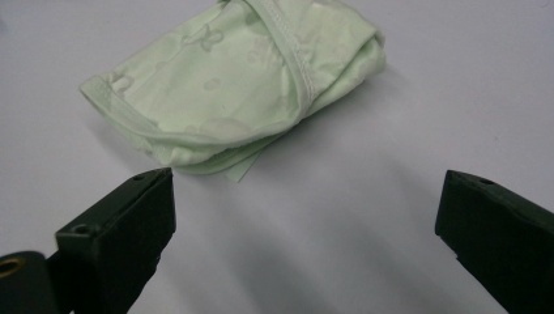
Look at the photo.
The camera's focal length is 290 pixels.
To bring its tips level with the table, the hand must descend 25 mm.
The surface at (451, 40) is 0 mm above the table.
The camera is 127 mm above the table.
